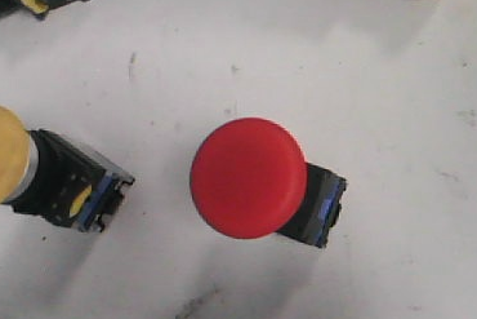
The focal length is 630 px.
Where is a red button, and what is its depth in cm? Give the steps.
Position in the image: (248, 178)
Endpoints: (248, 118), (248, 238)
Span in the image = 238 − 118 = 120 px
Physical span ≈ 3.7 cm
Depth = focal length × physical span / span in the image = 630 × 3.7 / 120 = 19.4 cm
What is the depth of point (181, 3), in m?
0.29
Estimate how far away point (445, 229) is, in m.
0.25
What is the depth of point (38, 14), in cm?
30.9
